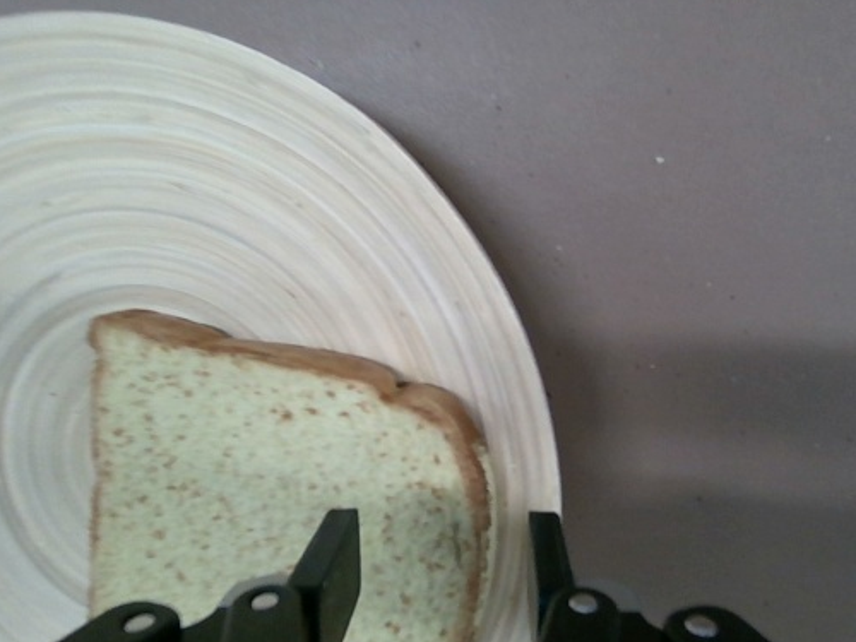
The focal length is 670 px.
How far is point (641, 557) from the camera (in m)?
0.235
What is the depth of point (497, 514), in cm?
21.0
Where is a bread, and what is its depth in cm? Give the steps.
Position in the image: (262, 442)
Edge pixels: (96, 474), (486, 558)
Span in pixels = √((486 - 96)² + (558 - 474)²) = 399 px
True span ≈ 13.4 cm
Distance = focal length × true span / span in pixels = 670 × 13.4 / 399 = 22.5 cm
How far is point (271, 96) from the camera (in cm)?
20.3
